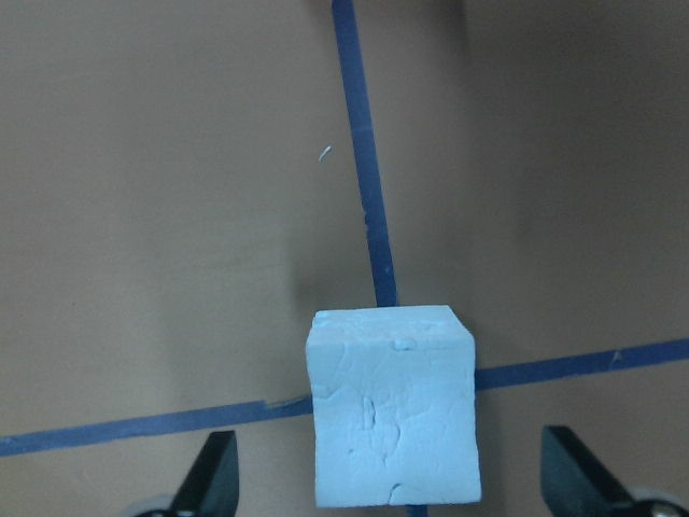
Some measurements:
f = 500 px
Input: Who's farther from the camera here, the block at (393, 405) or the point at (279, 75)?
Output: The point at (279, 75)
Input: Who's farther from the camera here, the point at (365, 69) or the point at (574, 480)?
Output: The point at (365, 69)
Input: Is distance camera to the point at (284, 206) smaller than 0.1 m?
Output: Nope
Input: Could you estimate how far the point at (268, 287) is from the camera?
Output: Approx. 0.226 m
Input: Depth of the point at (607, 256) from the viewer?
Output: Approx. 0.220 m
Input: Camera-to-point at (269, 476) range?
Output: Approx. 0.236 m
Input: How distant is the block at (393, 405) from the point at (269, 476)?
Output: Approx. 0.099 m
